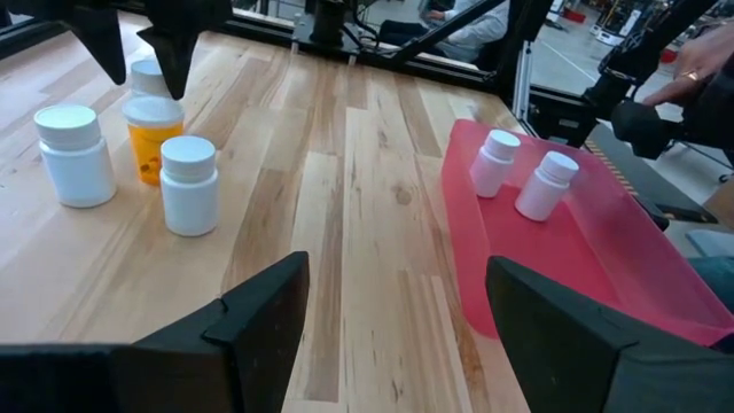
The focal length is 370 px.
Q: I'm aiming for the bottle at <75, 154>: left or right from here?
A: Left
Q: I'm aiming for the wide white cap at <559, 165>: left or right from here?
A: Right
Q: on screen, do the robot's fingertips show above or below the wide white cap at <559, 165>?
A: Below
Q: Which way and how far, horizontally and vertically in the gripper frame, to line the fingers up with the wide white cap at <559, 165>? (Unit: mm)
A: Right: 188 millimetres, down: 34 millimetres
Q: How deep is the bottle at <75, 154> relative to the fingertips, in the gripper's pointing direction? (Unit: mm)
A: Approximately 165 millimetres
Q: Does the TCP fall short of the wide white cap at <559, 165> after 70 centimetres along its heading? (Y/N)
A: N
